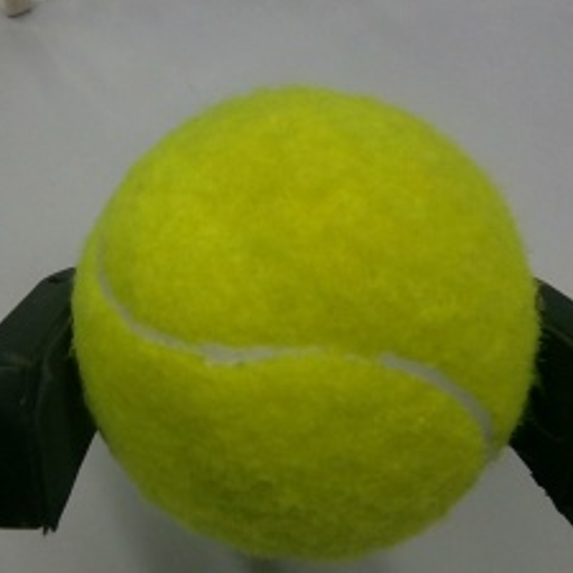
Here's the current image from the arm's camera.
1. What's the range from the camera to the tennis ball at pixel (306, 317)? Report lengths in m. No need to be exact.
0.06
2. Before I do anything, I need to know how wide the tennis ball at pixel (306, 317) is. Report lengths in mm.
54
